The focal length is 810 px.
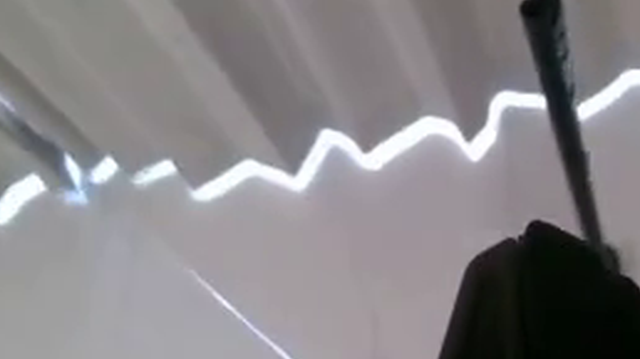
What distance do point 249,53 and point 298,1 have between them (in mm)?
151

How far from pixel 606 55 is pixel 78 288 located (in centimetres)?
109.0

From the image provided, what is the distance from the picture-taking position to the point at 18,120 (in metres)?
1.67

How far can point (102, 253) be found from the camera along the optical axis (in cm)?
166.8

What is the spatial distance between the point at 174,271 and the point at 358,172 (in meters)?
0.39

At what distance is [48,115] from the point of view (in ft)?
5.39

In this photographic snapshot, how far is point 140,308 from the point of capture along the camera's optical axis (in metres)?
1.57

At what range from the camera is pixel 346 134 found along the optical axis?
1608 mm

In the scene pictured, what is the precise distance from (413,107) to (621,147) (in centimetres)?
39.6

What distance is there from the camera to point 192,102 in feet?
5.19

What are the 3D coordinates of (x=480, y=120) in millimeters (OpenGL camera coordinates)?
(301, 110, -1517)

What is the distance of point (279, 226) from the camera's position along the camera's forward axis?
5.109ft

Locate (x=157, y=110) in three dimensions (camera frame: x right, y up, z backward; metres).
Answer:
(-0.293, 0.122, -1.600)

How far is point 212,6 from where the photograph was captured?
1392mm

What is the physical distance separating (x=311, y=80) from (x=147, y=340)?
0.56 m

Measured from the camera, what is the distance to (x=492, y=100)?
152.3cm

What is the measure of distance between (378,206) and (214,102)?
36.0 centimetres

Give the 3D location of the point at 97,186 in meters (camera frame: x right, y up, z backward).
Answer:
(-0.446, -0.023, -1.766)
